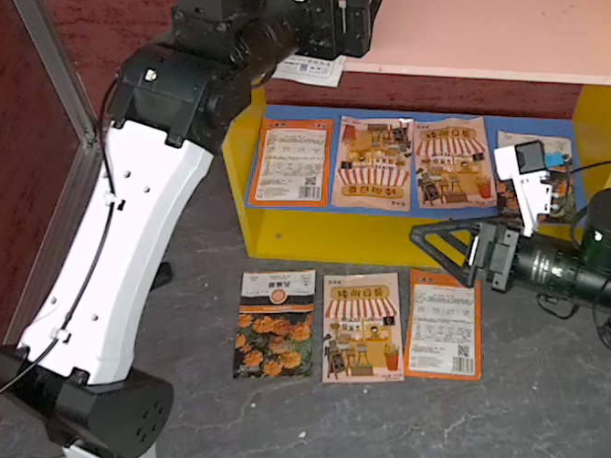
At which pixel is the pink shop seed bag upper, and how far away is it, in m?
(361, 311), 0.984 m
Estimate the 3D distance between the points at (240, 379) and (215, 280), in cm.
16.9
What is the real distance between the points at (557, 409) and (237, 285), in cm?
49.7
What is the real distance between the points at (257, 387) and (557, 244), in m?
0.496
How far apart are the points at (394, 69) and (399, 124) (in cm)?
29.3
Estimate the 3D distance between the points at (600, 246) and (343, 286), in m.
0.524
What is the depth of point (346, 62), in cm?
72.9
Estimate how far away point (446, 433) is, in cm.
87.6
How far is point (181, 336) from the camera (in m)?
0.964
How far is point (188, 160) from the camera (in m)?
0.472
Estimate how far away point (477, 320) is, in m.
0.982
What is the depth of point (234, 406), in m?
0.898
